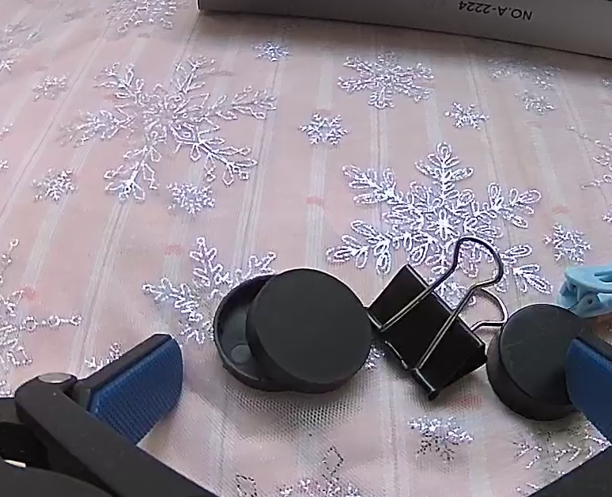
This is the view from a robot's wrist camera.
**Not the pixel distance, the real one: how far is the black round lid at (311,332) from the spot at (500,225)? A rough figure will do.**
About 8 cm.

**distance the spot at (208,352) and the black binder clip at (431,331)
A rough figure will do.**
About 6 cm.

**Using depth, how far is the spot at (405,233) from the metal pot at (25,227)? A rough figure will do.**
This photo doesn't show any metal pot.

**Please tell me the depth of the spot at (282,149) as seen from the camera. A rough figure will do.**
About 22 cm.

